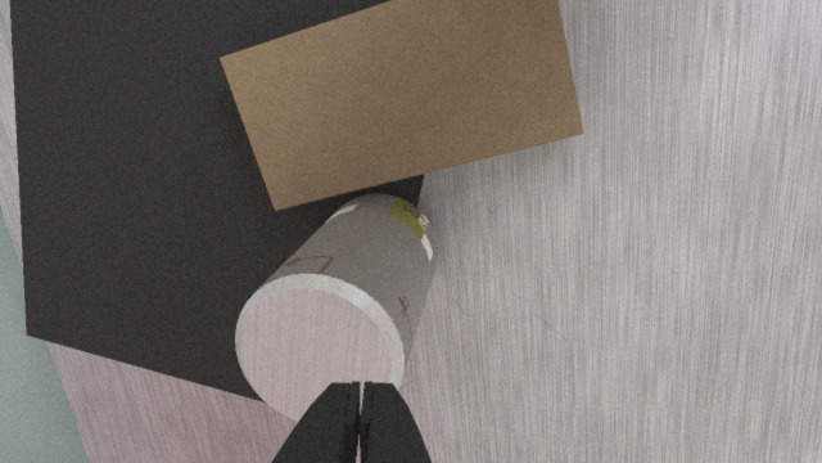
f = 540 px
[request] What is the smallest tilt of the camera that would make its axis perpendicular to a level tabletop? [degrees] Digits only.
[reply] 21
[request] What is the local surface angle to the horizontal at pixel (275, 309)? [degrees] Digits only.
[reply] 0
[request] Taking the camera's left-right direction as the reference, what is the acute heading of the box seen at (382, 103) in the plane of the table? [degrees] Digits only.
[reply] 16
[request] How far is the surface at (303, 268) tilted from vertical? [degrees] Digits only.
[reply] 1
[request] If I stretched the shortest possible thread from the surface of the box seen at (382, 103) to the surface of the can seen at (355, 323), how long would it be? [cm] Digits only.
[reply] 0.7
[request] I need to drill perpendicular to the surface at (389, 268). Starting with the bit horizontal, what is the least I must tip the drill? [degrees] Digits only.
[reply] 0
